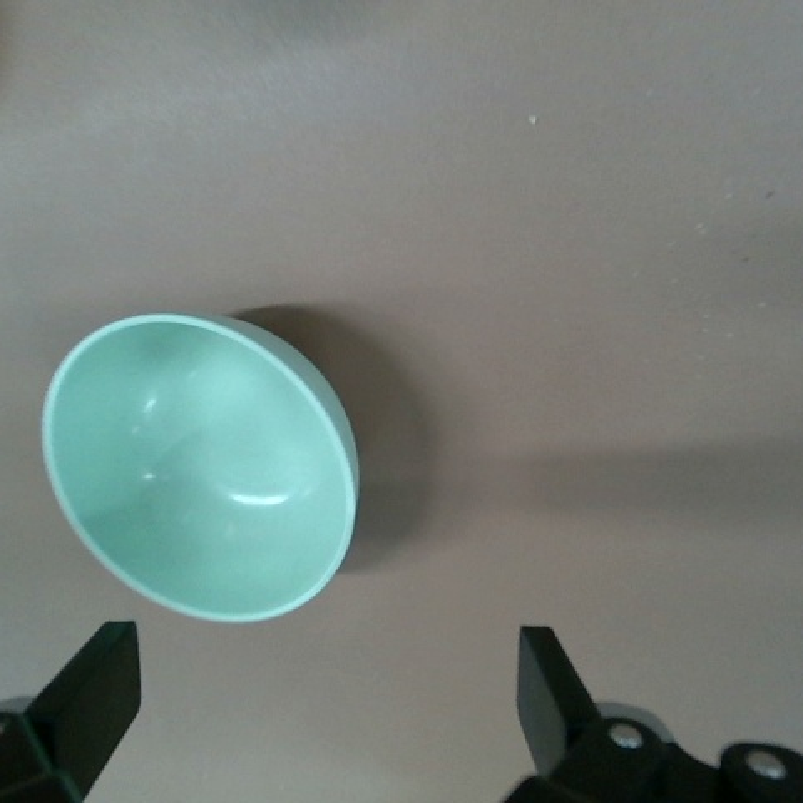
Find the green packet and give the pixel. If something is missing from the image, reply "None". None
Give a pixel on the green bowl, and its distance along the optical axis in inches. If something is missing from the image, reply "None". 198,467, 12.5 inches
